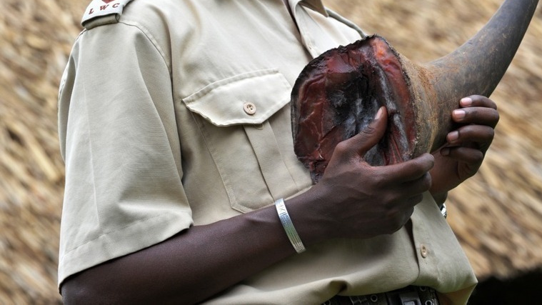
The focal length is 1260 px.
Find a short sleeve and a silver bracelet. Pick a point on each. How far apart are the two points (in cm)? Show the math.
Short sleeve: at (118, 149), depth ≈ 129.4 cm
Silver bracelet: at (288, 226), depth ≈ 130.4 cm
Gap in the image plane ≈ 19.2 cm
Depth gap = 130.4 - 129.4 = 1.0 cm
Straight-line distance = sqrt(gap in the image plane^2 + depth gap^2) = sqrt(19.2^2 + 1.0^2) = 19.2 cm
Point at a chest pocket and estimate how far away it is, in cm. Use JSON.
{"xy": [246, 135], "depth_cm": 135.9}
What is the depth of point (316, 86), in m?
1.33
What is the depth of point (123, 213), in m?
1.28
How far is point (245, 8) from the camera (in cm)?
148.0
